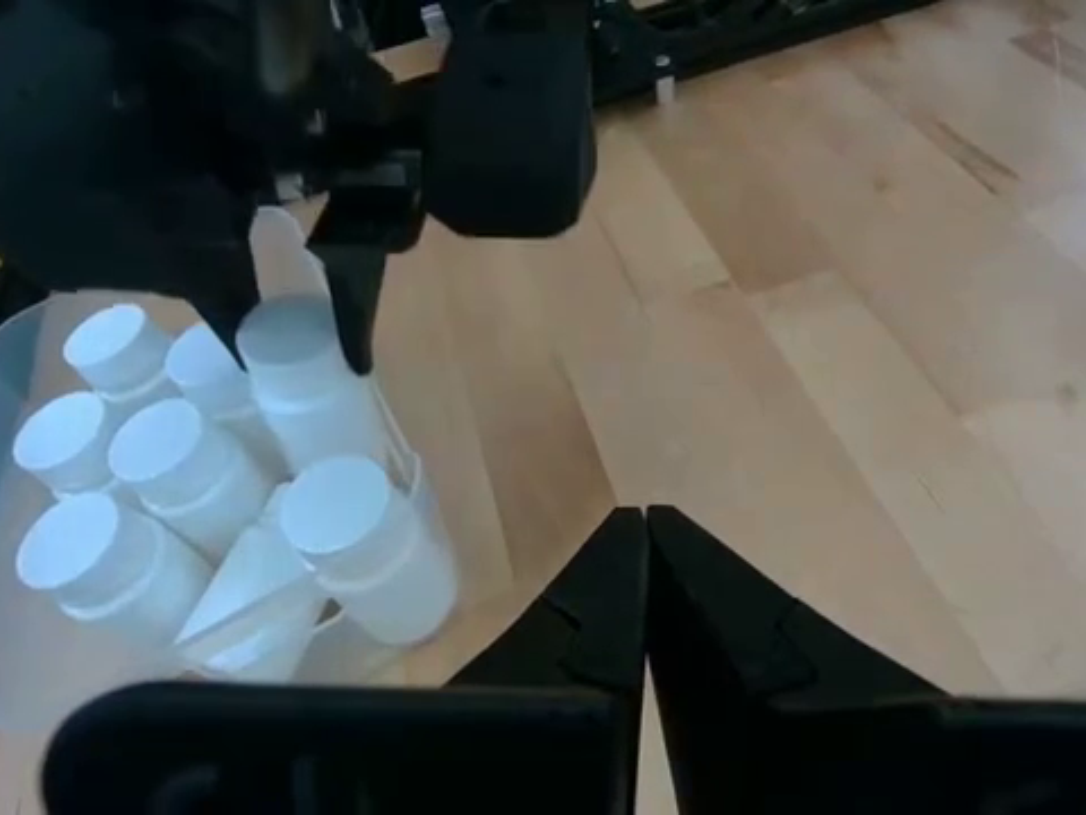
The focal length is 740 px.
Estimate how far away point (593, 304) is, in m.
0.368
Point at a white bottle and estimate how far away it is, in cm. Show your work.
Position in the image: (182, 462)
Edges: (127, 423), (251, 522)
Size in pixels = sqrt((251 - 127)^2 + (522 - 423)^2) = 159 px
Actual size ≈ 5.7 cm
Depth = focal length * actual size / size in pixels = 740 * 5.7 / 159 = 26.5 cm
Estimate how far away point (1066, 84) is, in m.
0.410
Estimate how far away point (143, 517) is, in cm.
25.5
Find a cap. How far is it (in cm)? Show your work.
Position in the image: (118, 342)
Edges: (87, 381), (147, 320)
Size in pixels = sqrt((147 - 87)^2 + (381 - 320)^2) = 86 px
Actual size ≈ 3.4 cm
Depth = focal length * actual size / size in pixels = 740 * 3.4 / 86 = 29.3 cm
